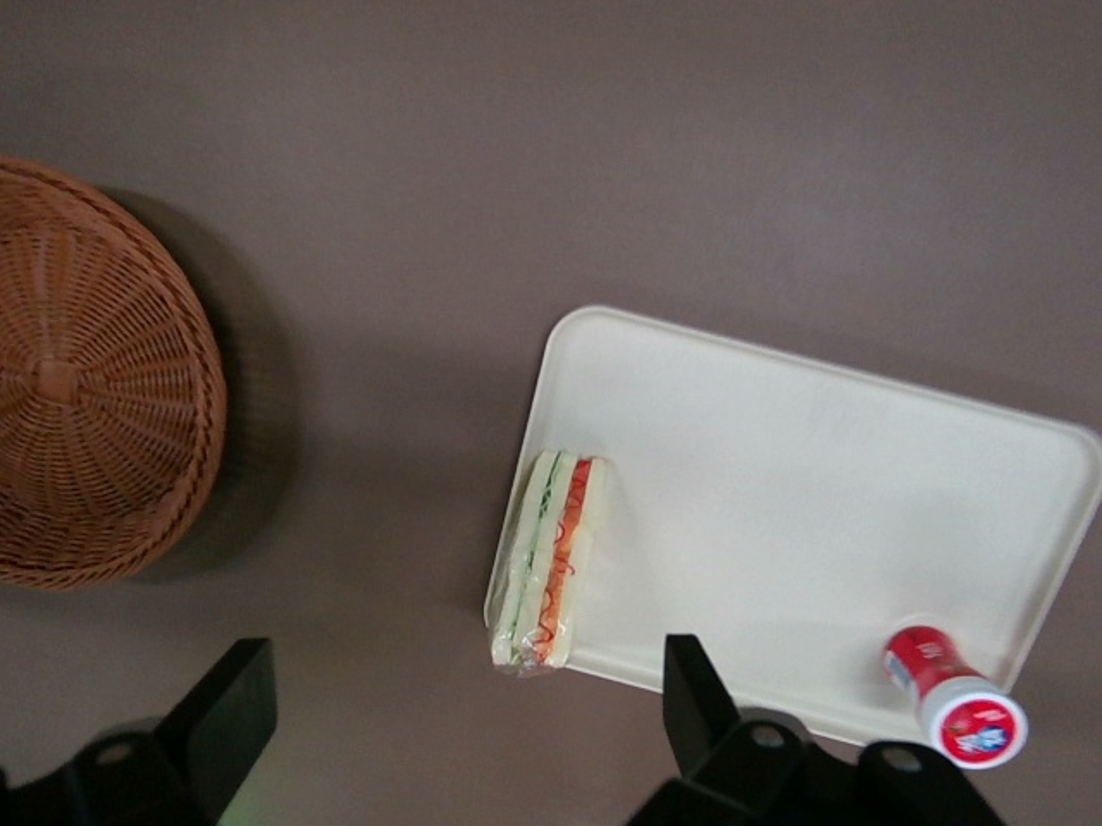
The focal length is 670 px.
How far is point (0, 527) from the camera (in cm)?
49.7
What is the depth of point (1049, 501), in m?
0.45
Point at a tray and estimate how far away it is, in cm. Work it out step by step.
Location: (810, 499)
Edges: (516, 478), (1048, 607)
Span in the image = sqrt((1048 - 516)**2 + (607 - 478)**2) = 547 px
True span ~ 38.1 cm
Depth = focal length * true span / span in the image = 670 * 38.1 / 547 = 46.7 cm
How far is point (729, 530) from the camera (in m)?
0.47
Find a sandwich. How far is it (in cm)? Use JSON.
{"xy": [551, 558], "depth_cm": 43.1}
